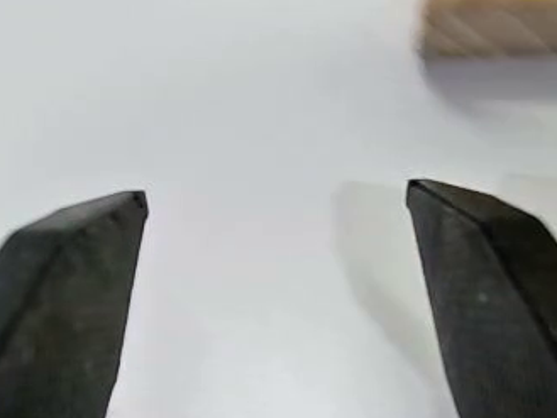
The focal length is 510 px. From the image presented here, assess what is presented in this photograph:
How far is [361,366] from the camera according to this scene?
0.411 ft

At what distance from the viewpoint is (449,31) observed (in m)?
0.13

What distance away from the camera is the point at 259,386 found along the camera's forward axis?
13.0 centimetres

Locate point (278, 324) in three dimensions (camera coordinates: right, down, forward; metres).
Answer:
(0.000, 0.029, 0.133)

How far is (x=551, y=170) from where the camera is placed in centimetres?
12.2

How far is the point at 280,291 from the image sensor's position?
0.14m

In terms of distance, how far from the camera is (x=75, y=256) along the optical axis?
0.228 feet

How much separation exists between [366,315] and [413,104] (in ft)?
0.18

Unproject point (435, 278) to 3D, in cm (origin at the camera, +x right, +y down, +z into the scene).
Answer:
(2.6, 1.1, 8.8)

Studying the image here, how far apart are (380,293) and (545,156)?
5.0 centimetres

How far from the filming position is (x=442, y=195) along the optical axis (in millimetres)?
88

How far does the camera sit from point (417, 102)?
0.447 feet

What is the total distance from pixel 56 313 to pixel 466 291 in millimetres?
56

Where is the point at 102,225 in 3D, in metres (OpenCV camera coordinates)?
(-0.028, 0.003, 0.079)

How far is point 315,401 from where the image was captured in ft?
0.42
